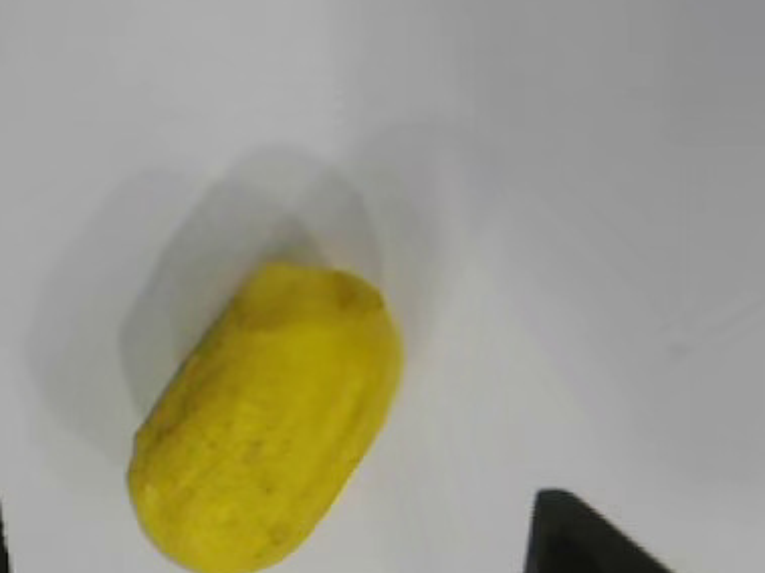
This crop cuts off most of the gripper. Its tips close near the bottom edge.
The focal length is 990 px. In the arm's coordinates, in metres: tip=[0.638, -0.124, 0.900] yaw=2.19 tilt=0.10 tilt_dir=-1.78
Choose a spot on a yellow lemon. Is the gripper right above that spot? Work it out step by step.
Yellow lemon: pixel (263, 422)
Spot straight below the gripper: (280, 353)
Offset right in the image: about -0.003 m
Offset up in the image: about -0.013 m
Image right, in the arm's axes = (cos(yaw), sin(yaw)) = (cos(2.19), sin(2.19)) = (-0.580, 0.814)
Image up, in the arm's axes = (-sin(yaw), cos(yaw)) = (-0.814, -0.580)
Move = offset right * image right + offset up * image up = -0.003 * (-0.580, 0.814) + (-0.013) * (-0.814, -0.580) = (0.012, 0.005) m
Goal = tip + move = (0.638, -0.124) + (0.012, 0.005) = (0.650, -0.119) m
Length of the move = sqrt(0.012^2 + 0.005^2) = 0.013 m
Lined up (within 0.02 m)? 0.013 < 0.02, so yes
